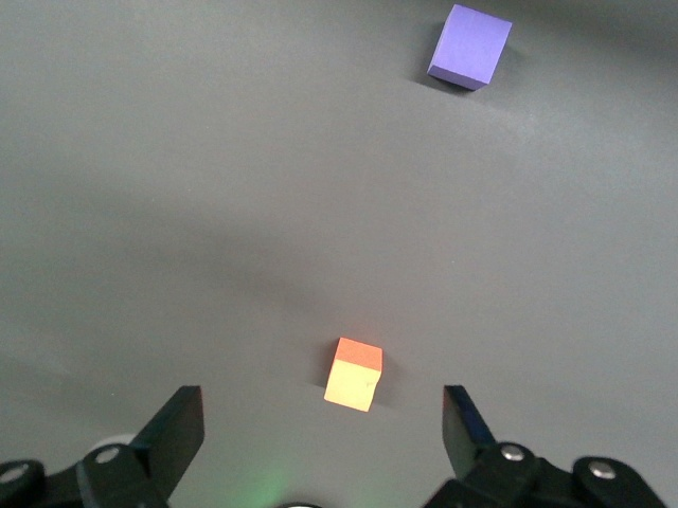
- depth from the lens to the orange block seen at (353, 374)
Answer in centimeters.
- About 51.9cm.
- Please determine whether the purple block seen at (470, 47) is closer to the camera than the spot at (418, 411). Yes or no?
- Yes.
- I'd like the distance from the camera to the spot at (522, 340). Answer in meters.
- About 0.545m.
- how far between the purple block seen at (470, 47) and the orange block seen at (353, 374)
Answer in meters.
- About 0.395m.
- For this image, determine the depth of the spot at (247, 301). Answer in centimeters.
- About 56.6cm.
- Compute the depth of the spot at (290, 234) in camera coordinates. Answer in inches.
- About 21.1in.
